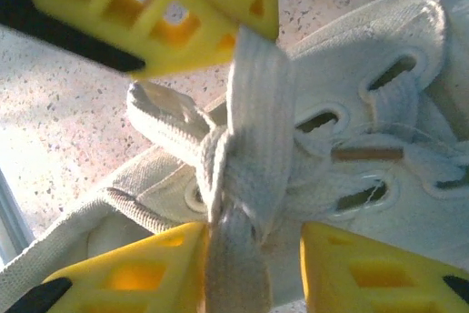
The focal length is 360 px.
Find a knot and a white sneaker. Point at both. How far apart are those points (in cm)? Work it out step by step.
Knot: pixel (214, 147), depth ≈ 9.1 cm
White sneaker: pixel (409, 97), depth ≈ 10.7 cm
Offset across the image ≈ 5.9 cm
Depth offset = 10.7 − 9.1 = 1.6 cm
Straight-line distance = √(offset across the image² + depth offset²) = √(5.9² + 1.6²) = 6.1 cm
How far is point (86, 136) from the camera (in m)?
0.231
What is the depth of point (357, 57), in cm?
12.1
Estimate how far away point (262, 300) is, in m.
0.083
